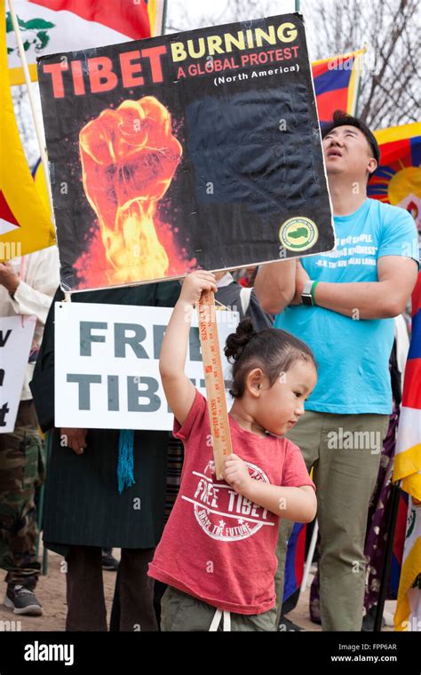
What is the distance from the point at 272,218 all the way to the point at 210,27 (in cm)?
66

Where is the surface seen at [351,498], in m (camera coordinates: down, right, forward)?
(0.64, 0.56, 4.06)

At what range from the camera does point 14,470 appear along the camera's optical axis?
5.79 meters

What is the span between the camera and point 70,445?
4.11 m

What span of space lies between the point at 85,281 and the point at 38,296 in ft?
6.78

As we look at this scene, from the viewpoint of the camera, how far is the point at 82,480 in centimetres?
412

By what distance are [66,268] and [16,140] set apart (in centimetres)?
164

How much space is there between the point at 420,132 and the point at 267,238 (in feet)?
7.87

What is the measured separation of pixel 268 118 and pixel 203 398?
945 mm

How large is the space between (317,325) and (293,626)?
194cm

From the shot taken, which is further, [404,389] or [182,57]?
[404,389]

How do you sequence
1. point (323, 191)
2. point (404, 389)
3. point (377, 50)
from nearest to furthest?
point (323, 191) < point (404, 389) < point (377, 50)

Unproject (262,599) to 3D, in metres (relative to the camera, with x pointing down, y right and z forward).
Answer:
(0.76, 0.15, 2.98)

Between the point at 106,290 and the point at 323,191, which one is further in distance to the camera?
the point at 106,290

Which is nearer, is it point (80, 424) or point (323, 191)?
point (323, 191)

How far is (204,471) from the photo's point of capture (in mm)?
3041

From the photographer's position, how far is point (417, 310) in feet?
15.2

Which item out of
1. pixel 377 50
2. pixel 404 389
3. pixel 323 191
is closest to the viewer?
pixel 323 191

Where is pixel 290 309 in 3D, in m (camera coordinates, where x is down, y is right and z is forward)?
(-0.11, 0.33, 4.20)

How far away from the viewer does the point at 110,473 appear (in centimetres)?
414

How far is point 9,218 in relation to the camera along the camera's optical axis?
187 inches

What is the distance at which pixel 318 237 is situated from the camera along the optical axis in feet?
10.6

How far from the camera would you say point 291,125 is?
3.33 m
